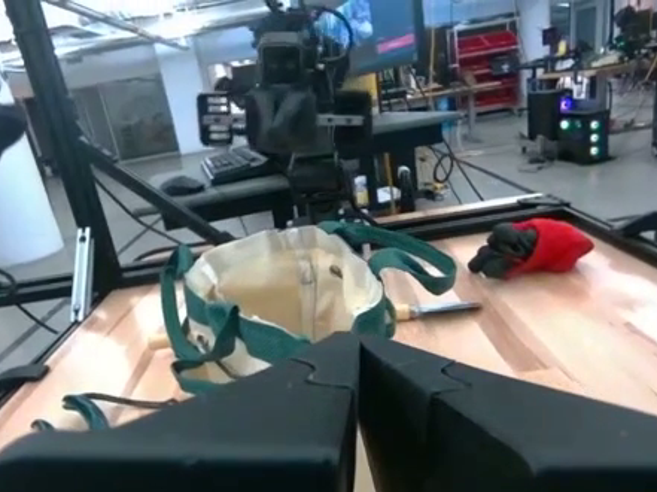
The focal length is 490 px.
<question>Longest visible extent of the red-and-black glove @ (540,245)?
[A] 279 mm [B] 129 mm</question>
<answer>B</answer>
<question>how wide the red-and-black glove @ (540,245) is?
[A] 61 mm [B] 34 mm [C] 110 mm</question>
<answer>A</answer>
